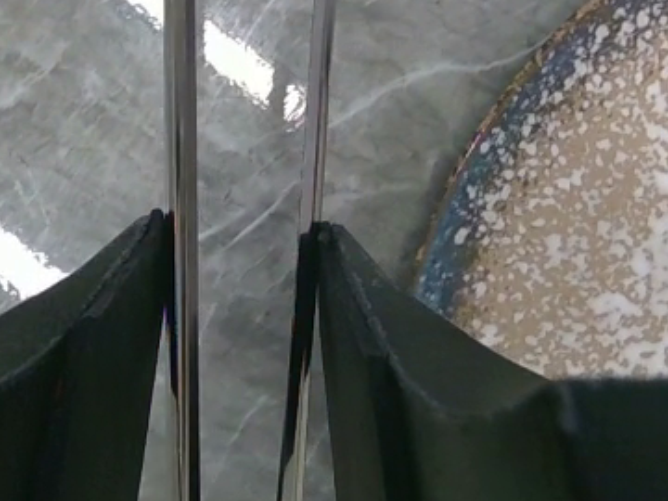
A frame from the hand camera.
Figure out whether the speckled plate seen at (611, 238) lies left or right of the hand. right
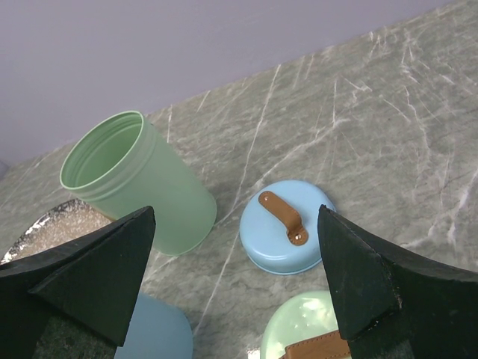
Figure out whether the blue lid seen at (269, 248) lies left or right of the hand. right
